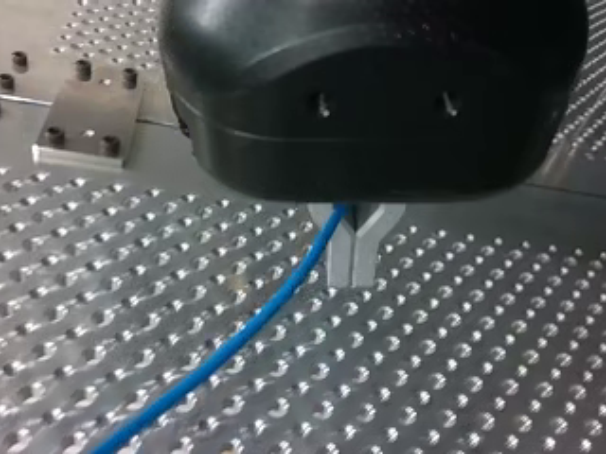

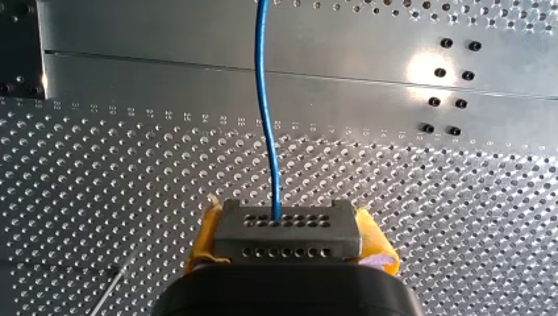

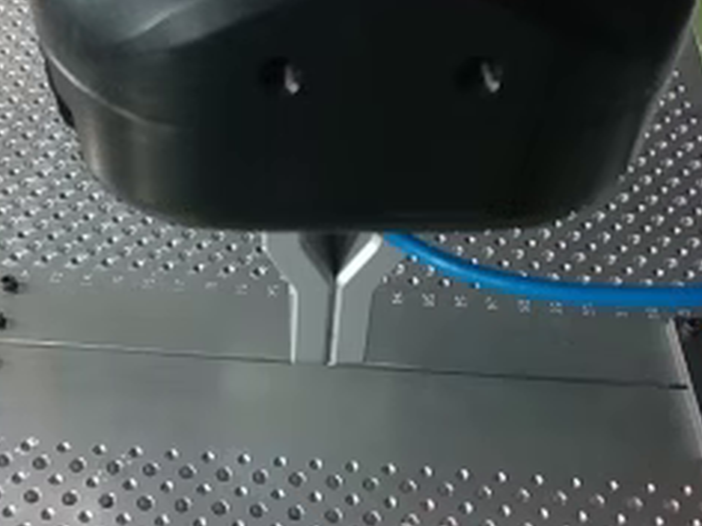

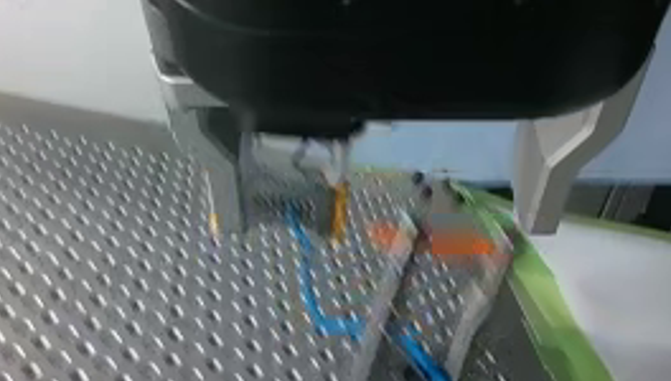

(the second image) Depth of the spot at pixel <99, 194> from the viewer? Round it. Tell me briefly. I'd estimate 18 inches.
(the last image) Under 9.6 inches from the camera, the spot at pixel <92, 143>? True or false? false
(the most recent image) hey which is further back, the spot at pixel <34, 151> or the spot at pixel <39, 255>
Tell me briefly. The spot at pixel <34, 151>, by depth.
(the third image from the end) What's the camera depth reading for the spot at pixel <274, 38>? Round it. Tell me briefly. Approximately 16 inches.
